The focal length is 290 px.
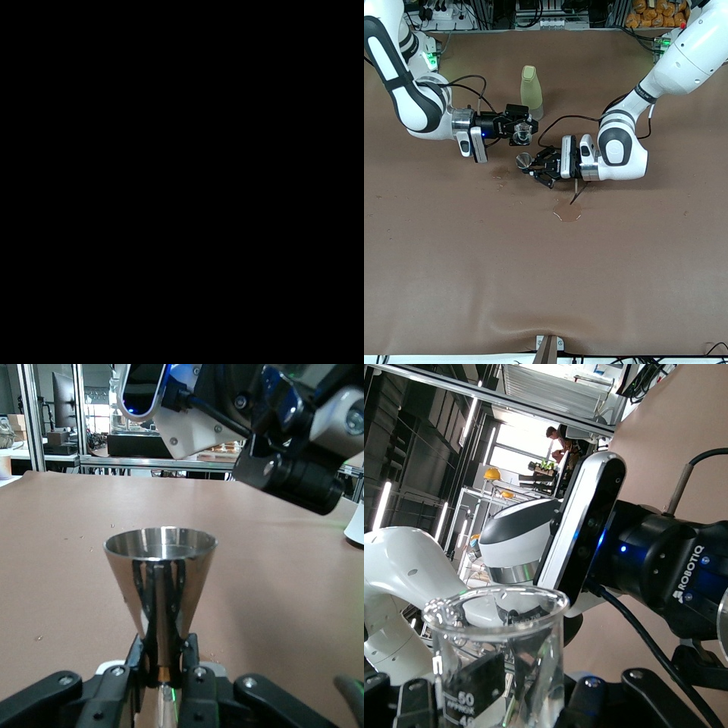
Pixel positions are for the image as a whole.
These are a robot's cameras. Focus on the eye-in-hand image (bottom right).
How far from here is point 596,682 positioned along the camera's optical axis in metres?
0.11

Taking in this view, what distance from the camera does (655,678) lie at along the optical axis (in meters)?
0.10

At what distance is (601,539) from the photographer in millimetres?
228

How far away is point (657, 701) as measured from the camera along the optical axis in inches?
3.58

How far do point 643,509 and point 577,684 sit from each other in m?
0.18

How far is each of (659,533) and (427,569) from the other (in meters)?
0.28

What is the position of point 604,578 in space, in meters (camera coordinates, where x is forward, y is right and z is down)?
(0.262, 0.051, 0.028)

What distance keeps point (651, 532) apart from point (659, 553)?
0.02m

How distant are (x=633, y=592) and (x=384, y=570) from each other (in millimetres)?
300

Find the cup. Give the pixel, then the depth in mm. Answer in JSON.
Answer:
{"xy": [500, 652], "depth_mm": 88}

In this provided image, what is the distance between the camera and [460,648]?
8.7cm

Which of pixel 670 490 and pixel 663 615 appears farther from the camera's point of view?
pixel 670 490

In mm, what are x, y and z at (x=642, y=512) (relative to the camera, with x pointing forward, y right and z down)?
(254, 82, -28)

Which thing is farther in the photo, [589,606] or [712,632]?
[589,606]

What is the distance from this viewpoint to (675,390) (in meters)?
0.76

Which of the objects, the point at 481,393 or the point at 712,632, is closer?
the point at 712,632

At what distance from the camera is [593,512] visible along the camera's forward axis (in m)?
0.21

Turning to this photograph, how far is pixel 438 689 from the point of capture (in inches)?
3.73
